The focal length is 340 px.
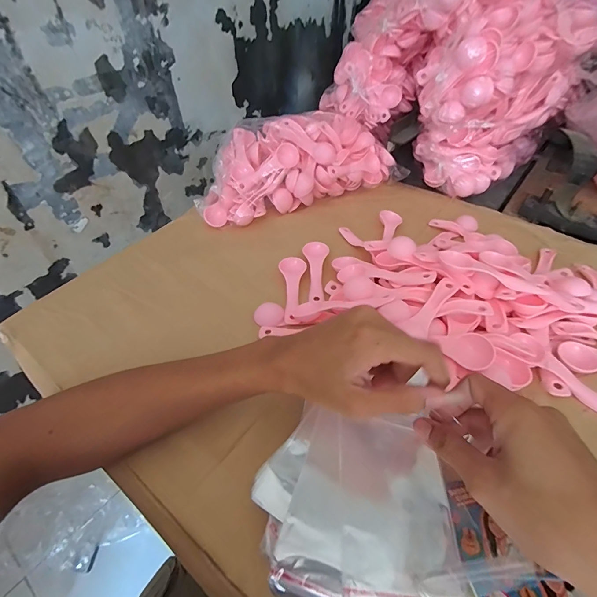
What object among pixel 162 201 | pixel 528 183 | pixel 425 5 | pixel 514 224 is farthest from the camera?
pixel 162 201

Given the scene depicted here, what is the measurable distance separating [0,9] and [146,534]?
1263 mm

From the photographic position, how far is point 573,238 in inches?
20.58

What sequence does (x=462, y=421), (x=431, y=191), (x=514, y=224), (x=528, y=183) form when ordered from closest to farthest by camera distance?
(x=462, y=421) < (x=514, y=224) < (x=431, y=191) < (x=528, y=183)

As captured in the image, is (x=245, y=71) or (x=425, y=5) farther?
(x=245, y=71)

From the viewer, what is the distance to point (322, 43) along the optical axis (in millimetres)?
1309

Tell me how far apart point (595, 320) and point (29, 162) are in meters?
1.06

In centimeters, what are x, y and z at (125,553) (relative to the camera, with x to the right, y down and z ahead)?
(-48.2, 71.0, 95.0)

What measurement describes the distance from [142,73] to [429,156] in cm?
75.7

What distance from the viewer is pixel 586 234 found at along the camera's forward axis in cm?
51.7

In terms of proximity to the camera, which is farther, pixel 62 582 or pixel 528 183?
pixel 62 582

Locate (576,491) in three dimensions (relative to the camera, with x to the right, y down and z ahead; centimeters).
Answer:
(13.6, 9.4, 16.6)

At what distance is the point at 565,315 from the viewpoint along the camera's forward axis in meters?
0.37

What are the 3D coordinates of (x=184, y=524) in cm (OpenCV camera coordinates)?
(-8.8, 17.3, 26.1)

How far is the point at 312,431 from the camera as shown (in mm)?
276

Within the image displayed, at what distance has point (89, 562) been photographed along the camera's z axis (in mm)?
926

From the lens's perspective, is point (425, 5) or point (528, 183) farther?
point (528, 183)

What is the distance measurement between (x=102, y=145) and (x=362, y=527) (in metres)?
1.00

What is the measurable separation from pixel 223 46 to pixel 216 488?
1159 millimetres

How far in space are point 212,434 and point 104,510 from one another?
3.126ft

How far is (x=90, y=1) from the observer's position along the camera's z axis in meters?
0.73

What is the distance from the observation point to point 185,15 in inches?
34.96

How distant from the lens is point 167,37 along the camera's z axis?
0.88m
